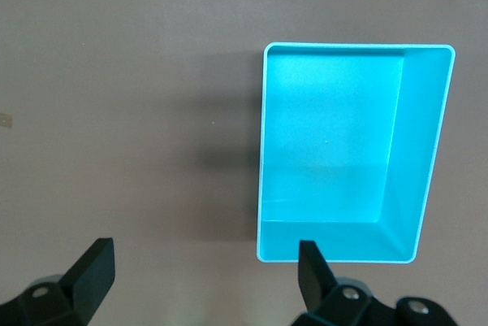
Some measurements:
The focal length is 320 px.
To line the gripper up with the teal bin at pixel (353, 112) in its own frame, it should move 21.7cm right and 5.3cm up.
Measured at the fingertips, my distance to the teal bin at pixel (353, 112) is 42.1cm.
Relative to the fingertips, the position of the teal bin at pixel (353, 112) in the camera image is higher.
